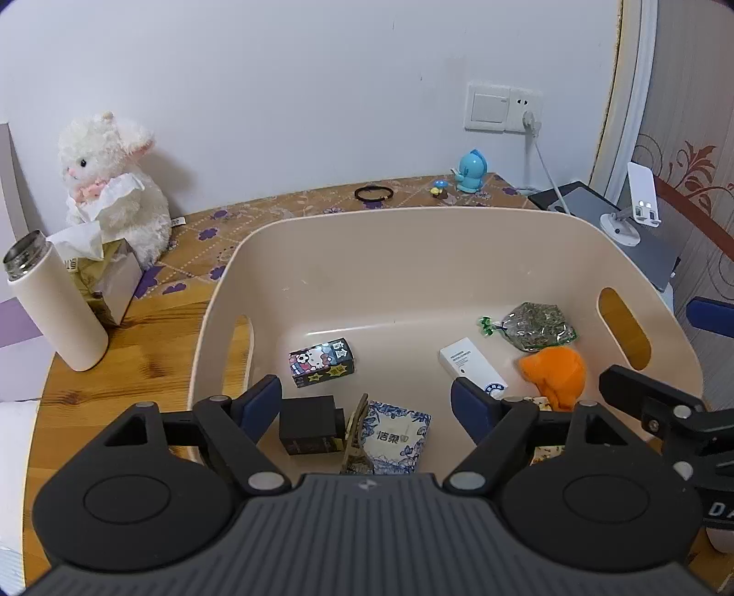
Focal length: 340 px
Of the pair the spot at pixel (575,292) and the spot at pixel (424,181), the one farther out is the spot at pixel (424,181).
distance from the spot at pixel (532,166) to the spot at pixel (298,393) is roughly 64.7 cm
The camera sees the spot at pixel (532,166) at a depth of 62.6 cm.
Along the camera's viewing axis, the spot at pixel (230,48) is 35.1 cm out.
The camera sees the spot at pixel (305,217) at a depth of 24.7 cm.
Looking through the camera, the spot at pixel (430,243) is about 27.3 cm away.
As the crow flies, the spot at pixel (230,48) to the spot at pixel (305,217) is 33.7 cm.
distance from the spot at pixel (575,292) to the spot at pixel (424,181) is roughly 35.7 cm
